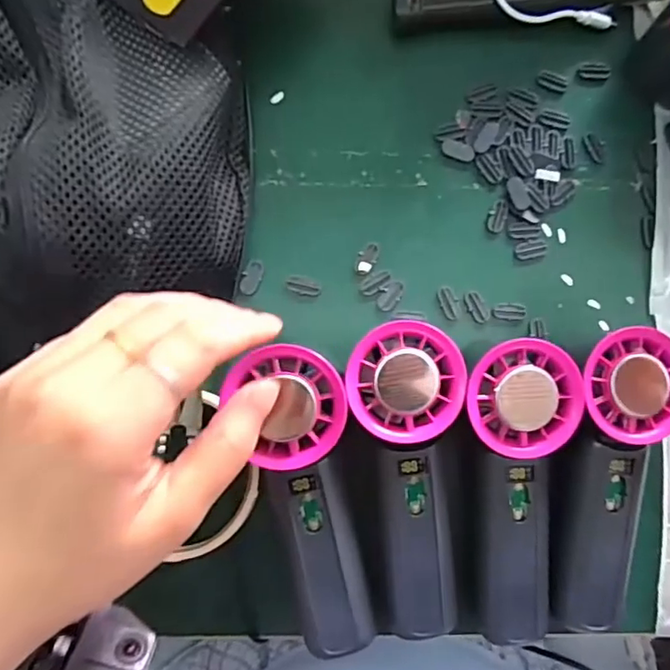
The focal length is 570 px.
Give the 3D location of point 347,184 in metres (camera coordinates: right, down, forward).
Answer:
(0.009, -0.086, 0.326)

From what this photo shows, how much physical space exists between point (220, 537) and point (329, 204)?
18.9 cm

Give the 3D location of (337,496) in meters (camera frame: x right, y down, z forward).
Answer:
(0.003, 0.080, 0.283)

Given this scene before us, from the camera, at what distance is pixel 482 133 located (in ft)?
1.058

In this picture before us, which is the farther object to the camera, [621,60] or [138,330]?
[621,60]

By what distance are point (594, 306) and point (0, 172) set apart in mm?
305

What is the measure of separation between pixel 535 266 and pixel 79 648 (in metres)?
0.279

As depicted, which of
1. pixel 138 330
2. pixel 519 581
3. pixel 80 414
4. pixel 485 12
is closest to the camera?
pixel 80 414

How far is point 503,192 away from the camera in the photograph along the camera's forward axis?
1.052 ft

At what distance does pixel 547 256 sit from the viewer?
32.0 centimetres

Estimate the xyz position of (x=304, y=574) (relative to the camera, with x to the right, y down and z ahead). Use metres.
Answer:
(-0.013, 0.116, 0.279)

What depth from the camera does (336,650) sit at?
0.277 metres

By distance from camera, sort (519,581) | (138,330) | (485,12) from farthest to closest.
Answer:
(485,12) > (519,581) > (138,330)

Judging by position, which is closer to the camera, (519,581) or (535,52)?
(519,581)

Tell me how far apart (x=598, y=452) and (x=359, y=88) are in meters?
0.243

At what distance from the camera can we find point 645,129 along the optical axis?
12.72 inches

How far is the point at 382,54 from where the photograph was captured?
33.1 cm

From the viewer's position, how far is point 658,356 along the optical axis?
26.7cm

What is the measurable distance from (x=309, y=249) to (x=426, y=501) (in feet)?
0.494

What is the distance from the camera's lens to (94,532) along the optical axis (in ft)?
0.582

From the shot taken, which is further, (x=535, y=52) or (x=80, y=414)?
(x=535, y=52)

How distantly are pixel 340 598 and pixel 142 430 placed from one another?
0.155 metres

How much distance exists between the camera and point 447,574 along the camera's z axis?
281mm
